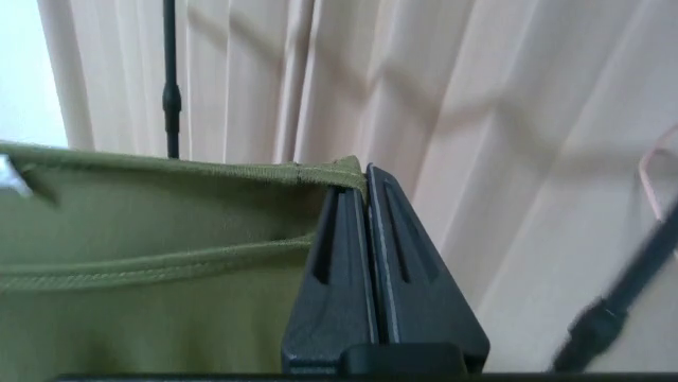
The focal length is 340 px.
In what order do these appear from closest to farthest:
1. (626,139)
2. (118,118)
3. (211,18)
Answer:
1. (626,139)
2. (211,18)
3. (118,118)

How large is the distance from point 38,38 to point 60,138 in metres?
0.45

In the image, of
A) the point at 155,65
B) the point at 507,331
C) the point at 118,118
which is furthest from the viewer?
the point at 118,118

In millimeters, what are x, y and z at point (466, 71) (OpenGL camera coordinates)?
(205, 190, -549)

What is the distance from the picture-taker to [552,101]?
0.50 metres

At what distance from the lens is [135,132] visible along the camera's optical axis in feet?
4.31

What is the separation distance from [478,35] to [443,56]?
6.9cm

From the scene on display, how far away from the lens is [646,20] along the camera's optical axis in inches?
16.74

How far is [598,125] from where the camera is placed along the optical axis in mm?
486

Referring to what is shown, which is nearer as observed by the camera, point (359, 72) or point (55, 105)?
point (359, 72)

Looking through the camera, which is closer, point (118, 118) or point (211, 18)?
point (211, 18)

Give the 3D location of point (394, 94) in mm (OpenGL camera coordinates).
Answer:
(99, 168, -608)

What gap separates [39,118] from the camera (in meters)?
1.54

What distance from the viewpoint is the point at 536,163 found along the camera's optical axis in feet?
1.81

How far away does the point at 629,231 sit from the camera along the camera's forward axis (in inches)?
18.29

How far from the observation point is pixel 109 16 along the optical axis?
45.28 inches

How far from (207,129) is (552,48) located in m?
0.84

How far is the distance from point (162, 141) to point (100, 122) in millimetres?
595

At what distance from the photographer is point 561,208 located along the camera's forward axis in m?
0.54

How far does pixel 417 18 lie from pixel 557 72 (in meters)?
0.22

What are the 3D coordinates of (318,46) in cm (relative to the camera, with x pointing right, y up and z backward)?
(-3.9, 27.1, -64.5)

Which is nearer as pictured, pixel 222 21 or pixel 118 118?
pixel 222 21

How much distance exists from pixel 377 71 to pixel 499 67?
7.69 inches
